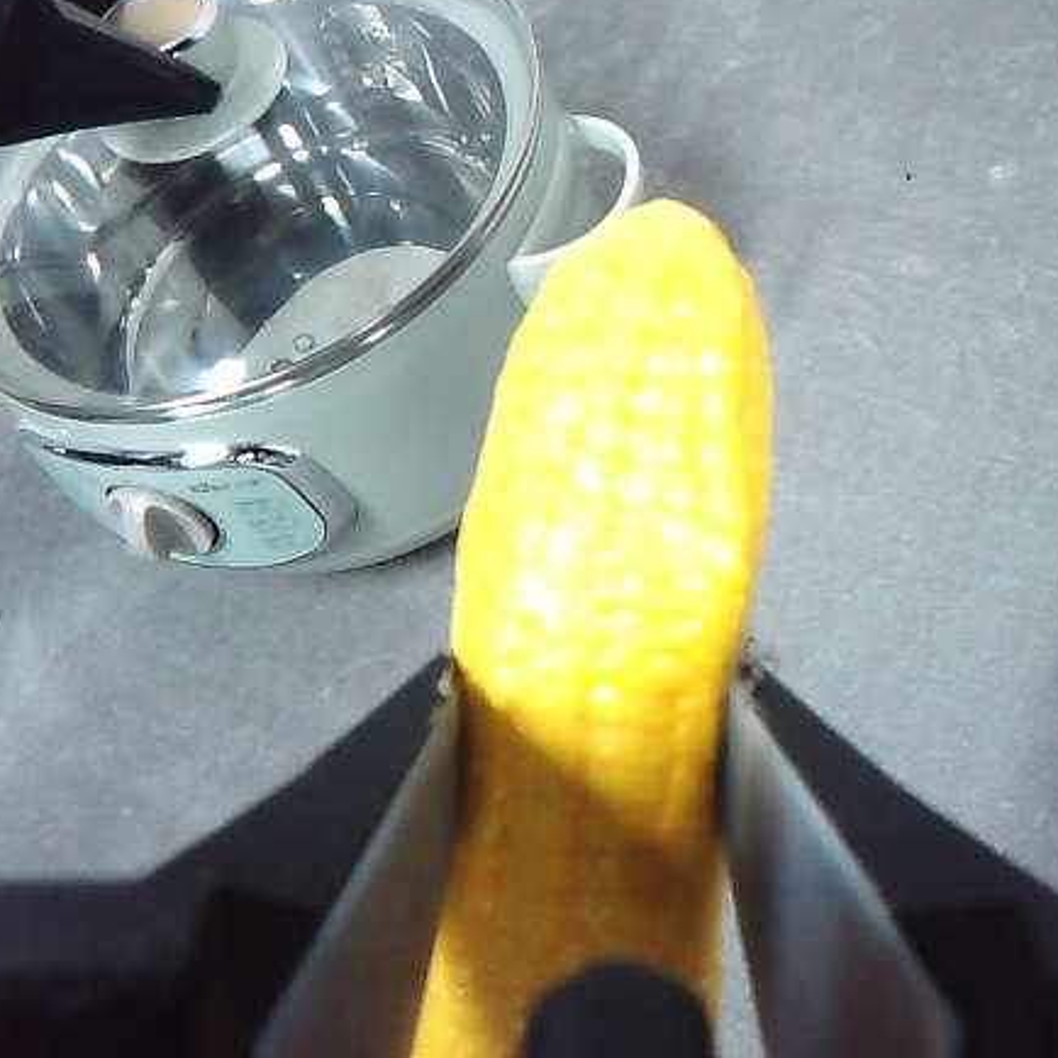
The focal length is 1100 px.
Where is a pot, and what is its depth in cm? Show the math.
Location: (418, 410)
Endpoints: (50, 473), (538, 56)
Apparent size = sqrt((538 - 50)^2 + (473 - 56)^2) = 642 px
True size ≈ 23.0 cm
Depth = focal length * true size / apparent size = 1100 * 23.0 / 642 = 39.4 cm
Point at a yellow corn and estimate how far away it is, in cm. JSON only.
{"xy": [622, 549], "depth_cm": 11.4}
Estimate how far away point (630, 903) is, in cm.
11.5
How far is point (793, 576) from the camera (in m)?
0.425
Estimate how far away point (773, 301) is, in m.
0.494
